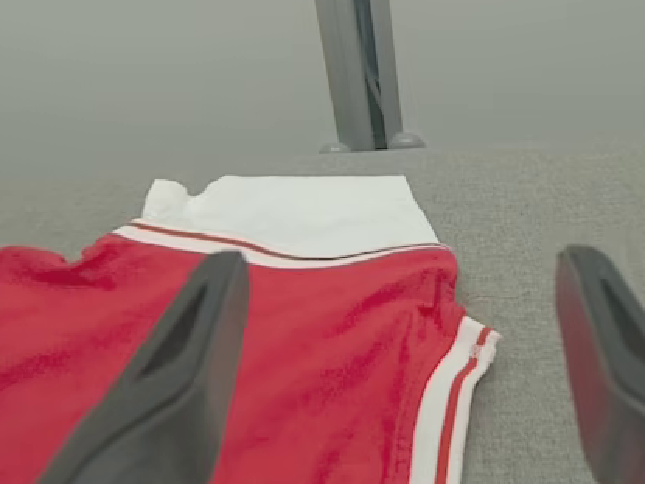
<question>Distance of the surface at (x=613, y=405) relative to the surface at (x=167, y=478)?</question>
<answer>0.047 meters</answer>
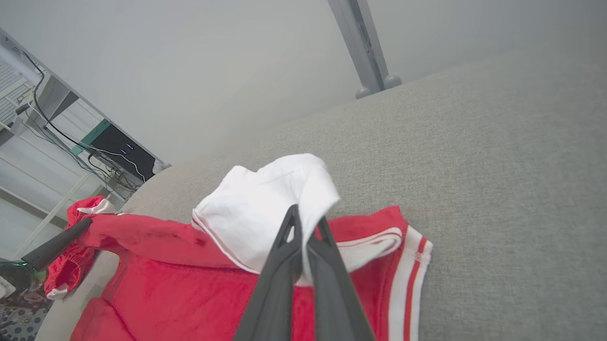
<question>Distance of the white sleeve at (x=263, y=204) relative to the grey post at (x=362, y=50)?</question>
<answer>0.548 meters</answer>
